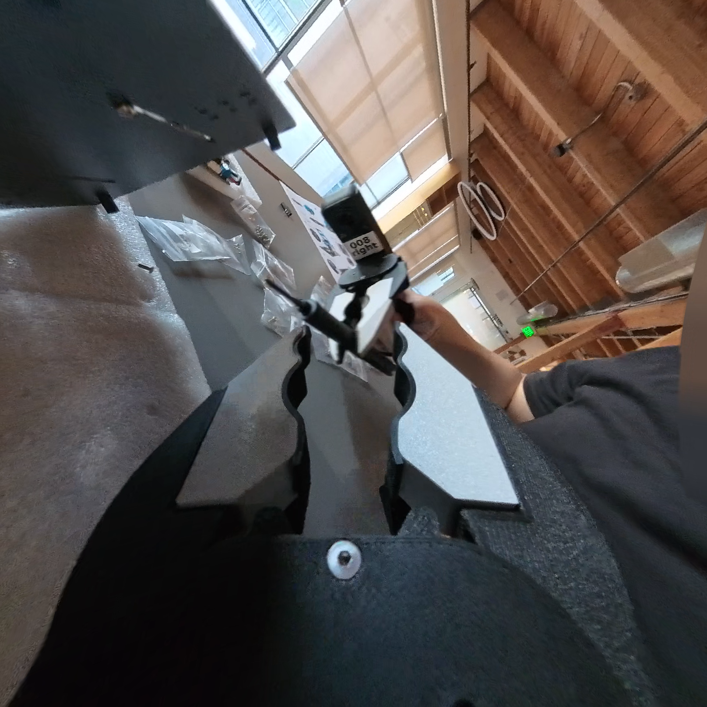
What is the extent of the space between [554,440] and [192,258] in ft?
1.190

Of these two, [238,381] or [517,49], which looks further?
[517,49]

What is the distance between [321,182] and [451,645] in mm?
5610

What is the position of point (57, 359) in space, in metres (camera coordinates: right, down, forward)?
(-0.118, 0.002, 0.119)

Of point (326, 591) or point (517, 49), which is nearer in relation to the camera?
point (326, 591)

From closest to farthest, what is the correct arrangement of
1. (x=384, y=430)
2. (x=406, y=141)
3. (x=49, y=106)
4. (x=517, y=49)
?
(x=49, y=106) < (x=384, y=430) < (x=517, y=49) < (x=406, y=141)

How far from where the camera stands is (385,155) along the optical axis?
4.899 m

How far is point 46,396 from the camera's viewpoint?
109mm

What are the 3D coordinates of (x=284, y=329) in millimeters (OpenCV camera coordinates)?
(-67, -24, 288)

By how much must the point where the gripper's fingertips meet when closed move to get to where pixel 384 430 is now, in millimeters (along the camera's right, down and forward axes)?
(38, 106, 202)

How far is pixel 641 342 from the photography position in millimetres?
3946

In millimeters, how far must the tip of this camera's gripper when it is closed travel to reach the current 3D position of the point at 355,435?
168

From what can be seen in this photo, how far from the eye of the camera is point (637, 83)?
2500mm

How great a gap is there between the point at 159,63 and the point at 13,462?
0.123 m

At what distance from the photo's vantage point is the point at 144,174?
0.504 feet

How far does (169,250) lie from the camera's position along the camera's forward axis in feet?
0.694

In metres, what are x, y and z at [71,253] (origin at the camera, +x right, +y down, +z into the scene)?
(-0.141, -0.050, 0.148)

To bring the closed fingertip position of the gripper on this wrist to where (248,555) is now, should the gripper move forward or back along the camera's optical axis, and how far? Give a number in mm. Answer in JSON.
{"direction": "back", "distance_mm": 102}

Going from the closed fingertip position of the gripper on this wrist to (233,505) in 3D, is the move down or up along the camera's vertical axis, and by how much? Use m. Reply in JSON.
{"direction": "down", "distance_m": 0.046}

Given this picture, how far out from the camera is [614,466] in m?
0.238

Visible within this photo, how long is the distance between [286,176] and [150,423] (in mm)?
704

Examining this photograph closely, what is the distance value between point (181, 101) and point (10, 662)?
16.2 centimetres

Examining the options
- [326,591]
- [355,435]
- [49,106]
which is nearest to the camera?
[326,591]

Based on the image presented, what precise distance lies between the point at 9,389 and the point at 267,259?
0.266 meters

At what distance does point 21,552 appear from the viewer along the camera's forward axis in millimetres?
86

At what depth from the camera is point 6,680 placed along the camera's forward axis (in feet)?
0.240

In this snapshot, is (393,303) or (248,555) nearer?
(248,555)
